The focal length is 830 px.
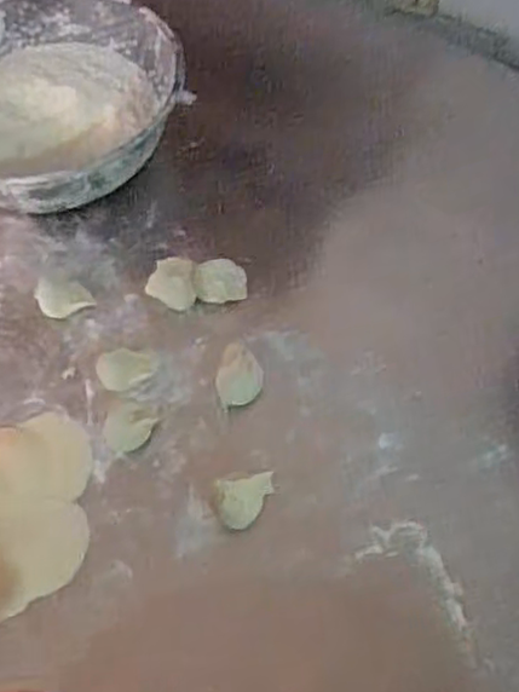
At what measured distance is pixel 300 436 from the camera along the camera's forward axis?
0.566 metres

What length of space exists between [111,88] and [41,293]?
20.1cm

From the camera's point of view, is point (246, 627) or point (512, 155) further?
point (512, 155)

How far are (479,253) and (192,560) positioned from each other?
12.64 inches

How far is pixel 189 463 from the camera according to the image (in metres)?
0.561

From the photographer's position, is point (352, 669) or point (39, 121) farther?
point (39, 121)

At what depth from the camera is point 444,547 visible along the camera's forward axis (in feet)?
1.730

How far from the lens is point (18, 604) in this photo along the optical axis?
50.5cm

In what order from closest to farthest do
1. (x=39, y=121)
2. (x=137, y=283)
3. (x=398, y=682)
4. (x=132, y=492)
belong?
(x=398, y=682) → (x=132, y=492) → (x=137, y=283) → (x=39, y=121)

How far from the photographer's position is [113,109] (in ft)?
2.245

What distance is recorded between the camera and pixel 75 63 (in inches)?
27.48

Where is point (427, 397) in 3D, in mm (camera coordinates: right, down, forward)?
(116, 35, 582)

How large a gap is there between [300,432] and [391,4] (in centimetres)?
55.9

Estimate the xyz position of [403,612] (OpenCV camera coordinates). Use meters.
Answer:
(0.086, 0.160, 0.511)

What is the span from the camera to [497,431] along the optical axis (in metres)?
0.564

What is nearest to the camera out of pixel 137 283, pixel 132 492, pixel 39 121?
pixel 132 492

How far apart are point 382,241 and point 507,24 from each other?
0.321 metres

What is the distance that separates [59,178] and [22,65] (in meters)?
0.180

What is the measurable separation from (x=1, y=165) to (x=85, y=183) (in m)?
0.117

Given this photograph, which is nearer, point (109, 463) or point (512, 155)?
point (109, 463)

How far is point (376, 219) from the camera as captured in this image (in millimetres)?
704

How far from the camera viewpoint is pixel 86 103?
0.686 meters

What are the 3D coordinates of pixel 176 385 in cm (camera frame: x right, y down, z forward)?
(-5.9, 2.7, 58.0)
